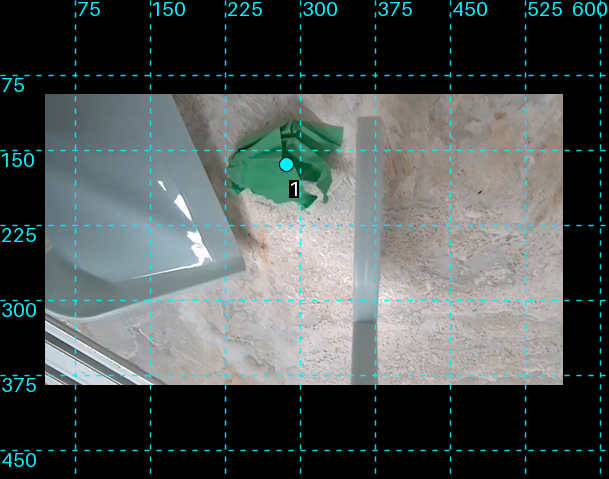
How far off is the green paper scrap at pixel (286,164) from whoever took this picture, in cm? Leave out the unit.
19.9
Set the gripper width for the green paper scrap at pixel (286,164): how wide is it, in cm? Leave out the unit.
4.9
